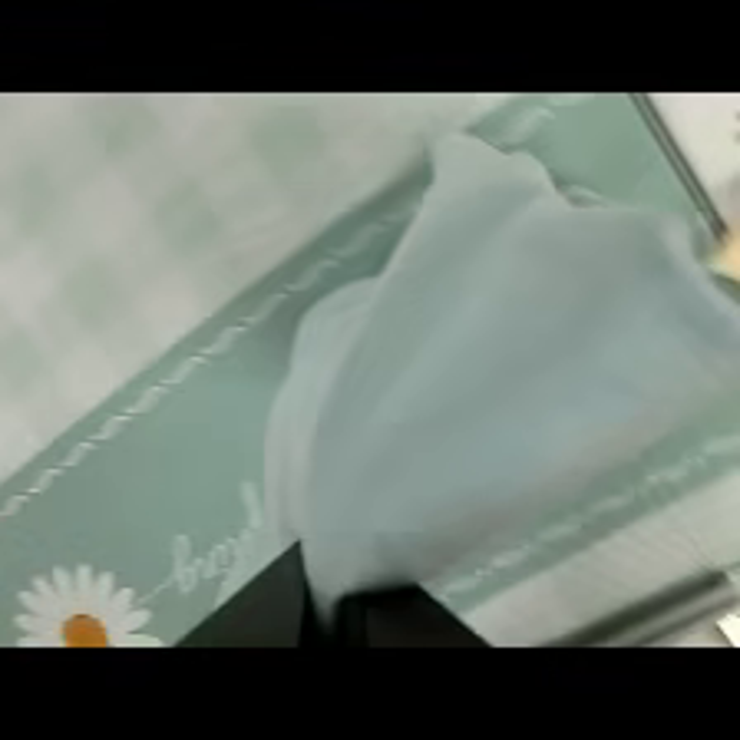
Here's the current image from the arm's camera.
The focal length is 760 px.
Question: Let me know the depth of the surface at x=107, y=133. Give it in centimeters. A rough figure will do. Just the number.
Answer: 49

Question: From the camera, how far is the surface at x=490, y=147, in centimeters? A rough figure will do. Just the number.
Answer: 45

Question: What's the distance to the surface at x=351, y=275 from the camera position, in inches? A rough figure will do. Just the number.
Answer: 19

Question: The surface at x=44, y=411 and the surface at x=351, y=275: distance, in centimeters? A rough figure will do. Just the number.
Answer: 25

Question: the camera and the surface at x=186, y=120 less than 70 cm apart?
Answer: Yes.

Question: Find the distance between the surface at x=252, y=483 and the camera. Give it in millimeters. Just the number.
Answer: 534

